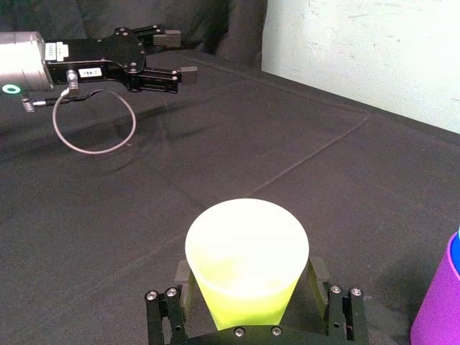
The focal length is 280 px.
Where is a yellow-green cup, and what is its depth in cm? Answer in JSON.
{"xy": [246, 246], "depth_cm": 18.4}
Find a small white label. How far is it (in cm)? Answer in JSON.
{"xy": [87, 72], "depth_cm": 29.2}
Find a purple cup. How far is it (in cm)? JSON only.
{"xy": [436, 323], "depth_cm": 14.9}
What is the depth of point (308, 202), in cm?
28.9
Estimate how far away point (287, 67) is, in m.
0.905
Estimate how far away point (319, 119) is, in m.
0.432
